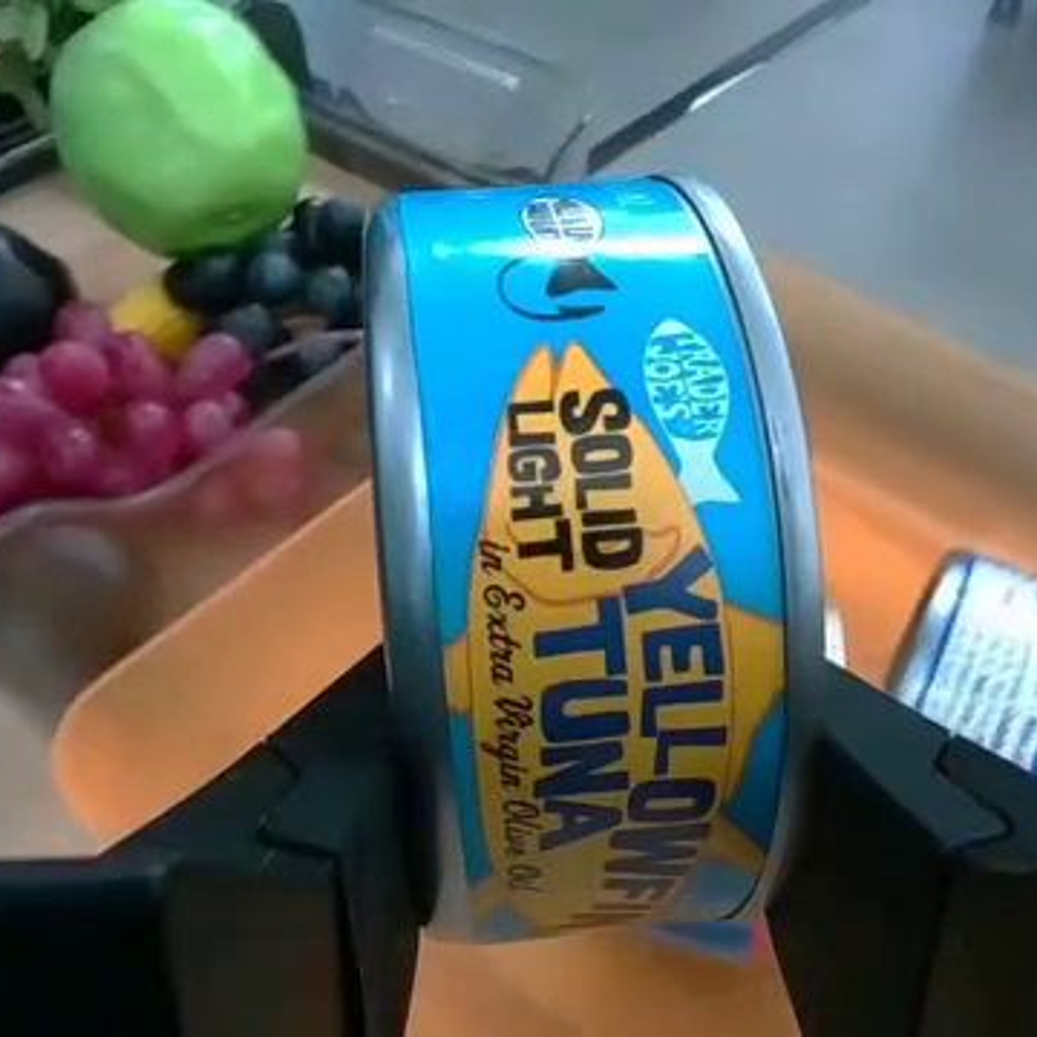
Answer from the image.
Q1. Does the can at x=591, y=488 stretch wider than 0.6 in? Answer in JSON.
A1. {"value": true}

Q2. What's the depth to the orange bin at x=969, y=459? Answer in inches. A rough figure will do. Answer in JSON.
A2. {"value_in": 12}

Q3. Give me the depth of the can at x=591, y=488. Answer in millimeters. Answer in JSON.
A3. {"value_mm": 74}

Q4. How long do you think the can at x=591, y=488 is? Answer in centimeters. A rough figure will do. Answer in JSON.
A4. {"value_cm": 7}

